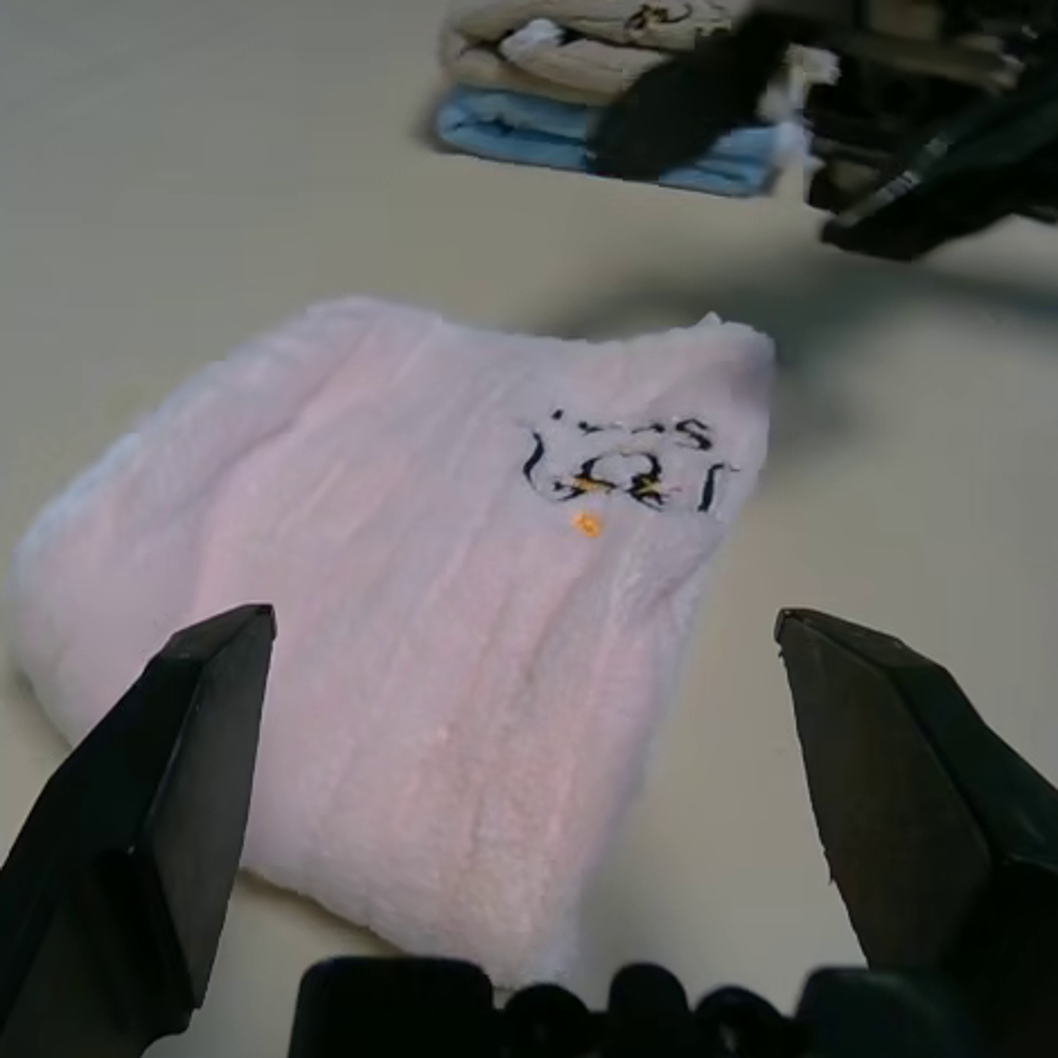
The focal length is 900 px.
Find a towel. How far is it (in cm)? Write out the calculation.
Pixel: (479, 519)
Opposite edges: (111, 451), (678, 680)
Span in the image = √((678 − 111)² + (680 − 451)²) = 611 px
Physical span ≈ 13.3 cm
Depth = focal length × physical span ÷ span in the image = 900 × 13.3 ÷ 611 = 19.6 cm
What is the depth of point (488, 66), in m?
0.411
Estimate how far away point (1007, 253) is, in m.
0.379
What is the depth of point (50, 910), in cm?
6.6
